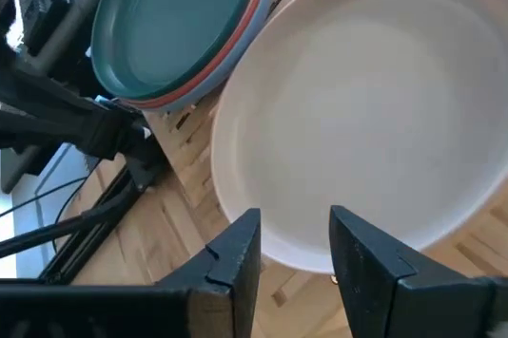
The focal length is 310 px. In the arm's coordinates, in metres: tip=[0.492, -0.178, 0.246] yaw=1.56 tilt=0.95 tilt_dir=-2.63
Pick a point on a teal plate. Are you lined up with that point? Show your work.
Teal plate: pixel (161, 34)
Spot straight below the gripper: (366, 250)
Error right in the picture ≈ -0.155 m
Error up in the picture ≈ 0.212 m
Picture right, in the arm's axes = (cos(yaw), sin(yaw)) = (cos(1.56), sin(1.56)) = (0.011, 1.000)
Picture up, in the arm's axes = (-sin(yaw), cos(yaw)) = (-1.000, 0.011)
Move = error right × picture right + error up × picture up = -0.155 × (0.011, 1.000) + 0.212 × (-1.000, 0.011) = (-0.214, -0.153) m
Target = tip + move = (0.492, -0.178) + (-0.214, -0.153) = (0.278, -0.331) m
Length of the move = √((-0.214)² + (-0.153)²) = 0.263 m
Lined up (within 0.02 m)? 0.263 ≥ 0.02, so no
